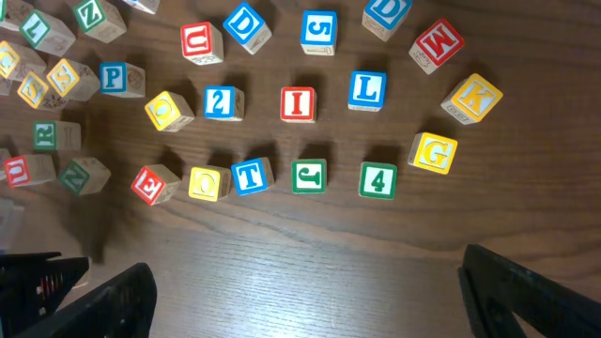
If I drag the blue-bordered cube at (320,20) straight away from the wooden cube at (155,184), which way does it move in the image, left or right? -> right
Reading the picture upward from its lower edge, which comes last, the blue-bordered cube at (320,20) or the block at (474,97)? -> the blue-bordered cube
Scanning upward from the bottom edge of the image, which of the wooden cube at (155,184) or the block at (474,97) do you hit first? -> the wooden cube
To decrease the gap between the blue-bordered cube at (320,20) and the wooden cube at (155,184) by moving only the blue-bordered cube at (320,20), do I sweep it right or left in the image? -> left
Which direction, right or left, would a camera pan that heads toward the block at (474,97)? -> right
